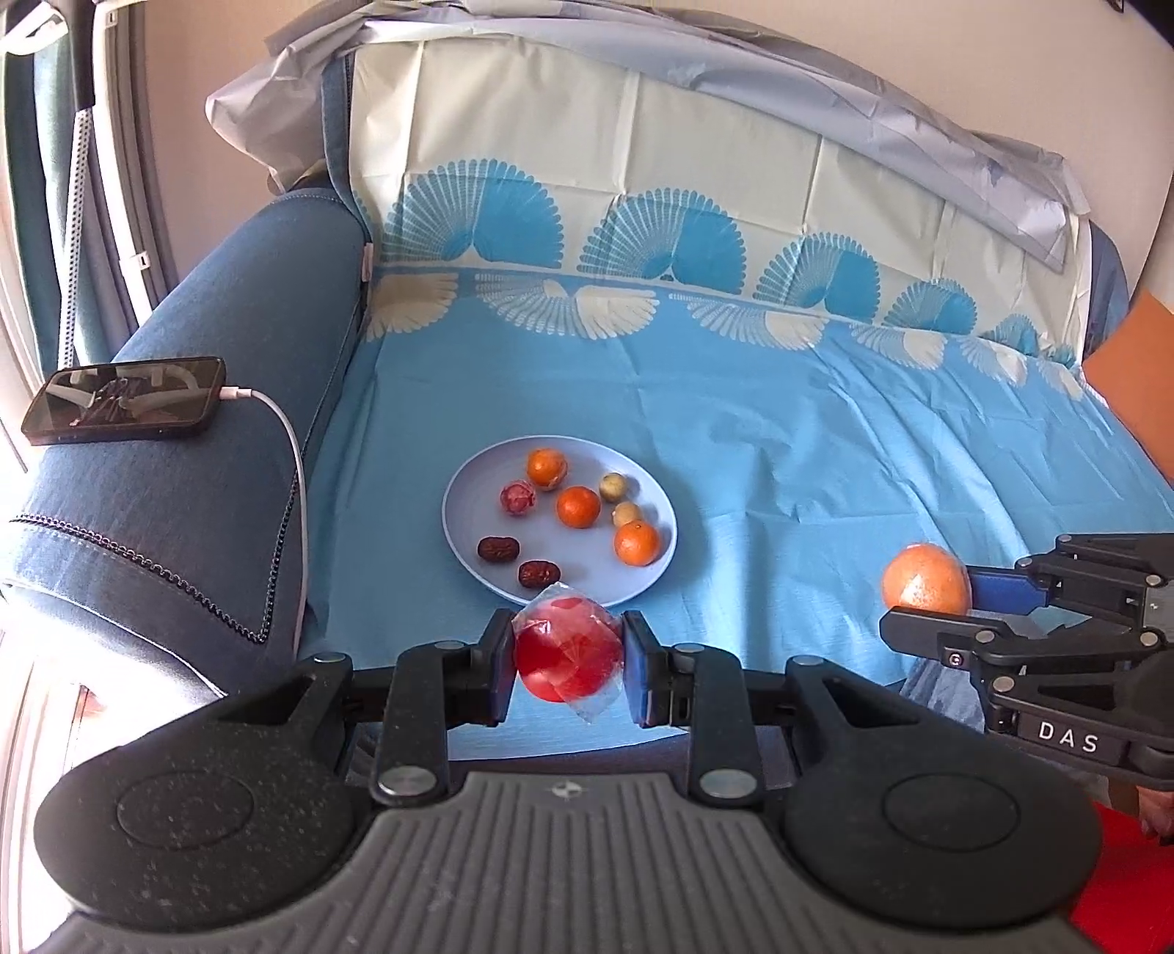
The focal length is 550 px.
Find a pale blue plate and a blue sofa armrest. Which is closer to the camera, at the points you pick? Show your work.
Pale blue plate: pixel (470, 511), depth ≈ 46.4 cm
Blue sofa armrest: pixel (161, 555), depth ≈ 24.3 cm
Comparison: 24.3 < 46.4
Answer: blue sofa armrest
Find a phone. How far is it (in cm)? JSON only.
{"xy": [173, 395], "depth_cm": 29.6}
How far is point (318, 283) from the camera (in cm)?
52.4
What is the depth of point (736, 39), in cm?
63.1
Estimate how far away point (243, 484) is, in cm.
32.3
